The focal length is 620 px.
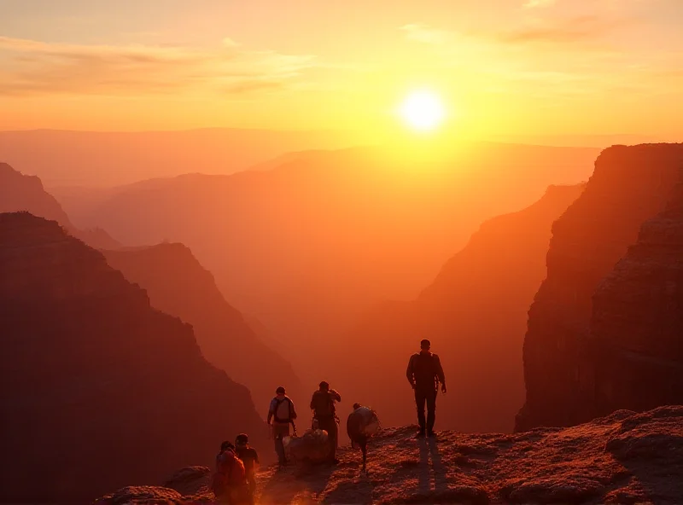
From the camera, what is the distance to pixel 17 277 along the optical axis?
55.5m

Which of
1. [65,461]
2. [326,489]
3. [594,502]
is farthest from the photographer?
[65,461]

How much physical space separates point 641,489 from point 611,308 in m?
28.1

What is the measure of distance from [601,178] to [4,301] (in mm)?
51888

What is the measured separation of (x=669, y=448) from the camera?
39.7ft

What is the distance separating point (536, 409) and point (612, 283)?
49.6 ft

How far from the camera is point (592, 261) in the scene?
47.9 meters

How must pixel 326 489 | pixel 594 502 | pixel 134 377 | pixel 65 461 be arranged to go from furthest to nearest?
pixel 134 377
pixel 65 461
pixel 326 489
pixel 594 502

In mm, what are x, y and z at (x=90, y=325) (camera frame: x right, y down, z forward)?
(-23590, 6849, 58094)

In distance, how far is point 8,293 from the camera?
54.9 m

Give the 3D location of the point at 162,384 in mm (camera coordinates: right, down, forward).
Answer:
(-16628, 12263, 57562)

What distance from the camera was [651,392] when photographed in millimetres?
33656

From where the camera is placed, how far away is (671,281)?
112 ft

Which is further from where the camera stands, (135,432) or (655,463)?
(135,432)

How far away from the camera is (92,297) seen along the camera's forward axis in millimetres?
59688

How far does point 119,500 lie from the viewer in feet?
39.9

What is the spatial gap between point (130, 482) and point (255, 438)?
47.1 feet

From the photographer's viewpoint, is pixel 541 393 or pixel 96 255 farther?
pixel 96 255

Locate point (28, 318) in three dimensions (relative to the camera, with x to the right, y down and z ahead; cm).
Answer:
(-2772, 586, 5484)

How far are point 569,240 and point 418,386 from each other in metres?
40.1

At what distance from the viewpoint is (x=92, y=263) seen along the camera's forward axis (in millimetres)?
60938

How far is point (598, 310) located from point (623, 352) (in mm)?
3038

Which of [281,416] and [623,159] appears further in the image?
[623,159]
